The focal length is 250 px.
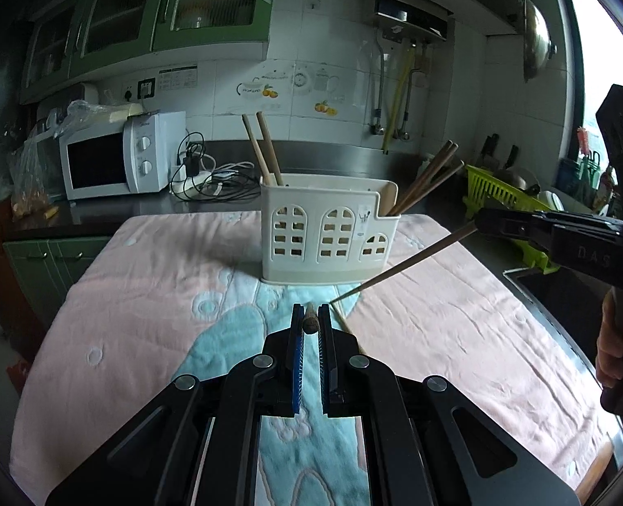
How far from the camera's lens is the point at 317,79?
873mm

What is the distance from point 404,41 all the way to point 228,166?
0.99 m

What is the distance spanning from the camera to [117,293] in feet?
0.93

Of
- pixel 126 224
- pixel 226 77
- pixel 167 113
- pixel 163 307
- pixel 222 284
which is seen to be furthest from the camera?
pixel 226 77

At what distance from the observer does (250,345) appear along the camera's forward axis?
261 mm

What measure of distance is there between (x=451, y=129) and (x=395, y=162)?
32.6 centimetres

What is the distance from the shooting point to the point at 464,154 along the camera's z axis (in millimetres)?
989

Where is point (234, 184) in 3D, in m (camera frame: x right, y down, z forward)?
(-0.251, -0.225, 0.779)

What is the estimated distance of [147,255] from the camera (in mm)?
373

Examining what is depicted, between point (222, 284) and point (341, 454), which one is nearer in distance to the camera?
point (341, 454)

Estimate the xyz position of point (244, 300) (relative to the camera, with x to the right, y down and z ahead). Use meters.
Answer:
(-0.088, 0.062, 0.321)

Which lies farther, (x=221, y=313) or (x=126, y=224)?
(x=126, y=224)

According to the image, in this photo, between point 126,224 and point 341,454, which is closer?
point 341,454

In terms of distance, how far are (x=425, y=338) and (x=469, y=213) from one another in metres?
0.67

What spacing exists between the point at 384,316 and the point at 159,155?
725mm

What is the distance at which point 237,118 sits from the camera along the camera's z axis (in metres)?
0.90

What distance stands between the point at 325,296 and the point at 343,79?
3.198 feet

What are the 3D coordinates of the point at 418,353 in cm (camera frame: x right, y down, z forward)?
(12.8, 12.1, 26.6)

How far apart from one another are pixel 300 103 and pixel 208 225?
73.2cm

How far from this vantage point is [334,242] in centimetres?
33.2

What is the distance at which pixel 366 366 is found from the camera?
0.07 metres

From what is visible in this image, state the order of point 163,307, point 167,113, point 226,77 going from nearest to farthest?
point 163,307 → point 167,113 → point 226,77

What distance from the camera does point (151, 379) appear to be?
0.641ft
